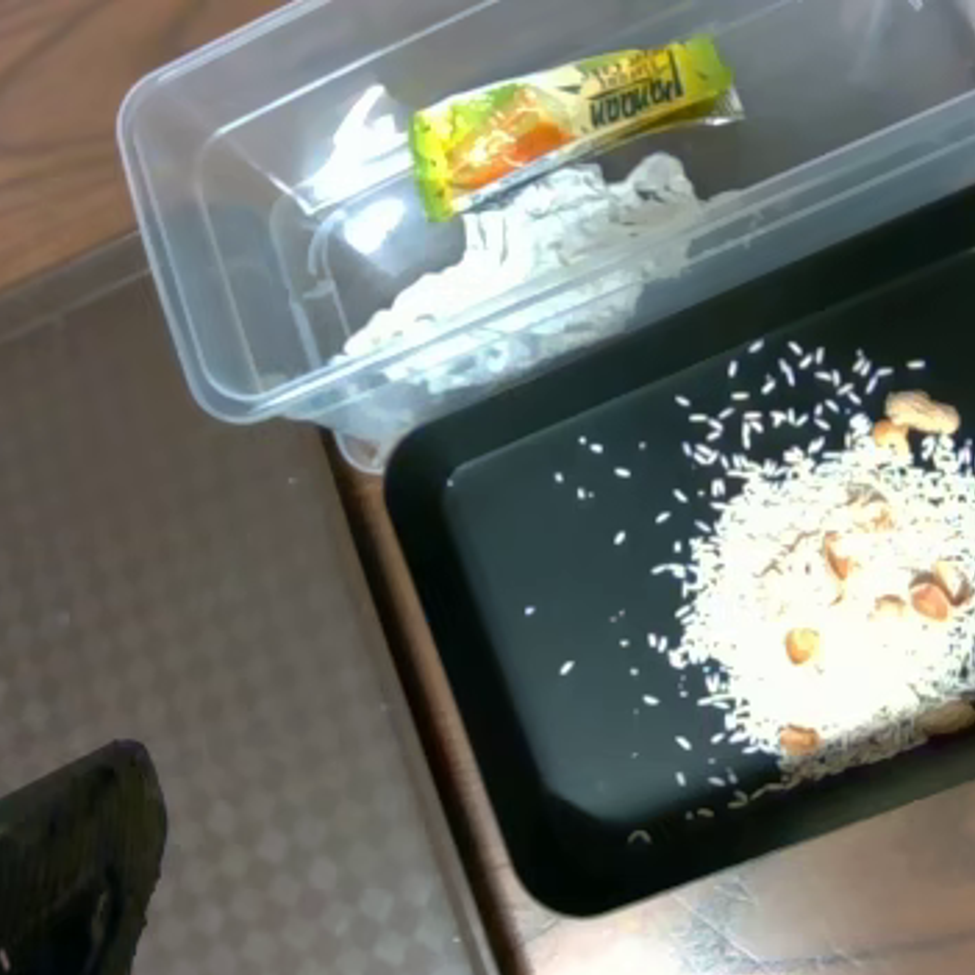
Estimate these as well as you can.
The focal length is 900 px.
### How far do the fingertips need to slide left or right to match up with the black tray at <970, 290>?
right 146 millimeters

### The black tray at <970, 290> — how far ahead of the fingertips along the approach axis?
about 286 millimeters

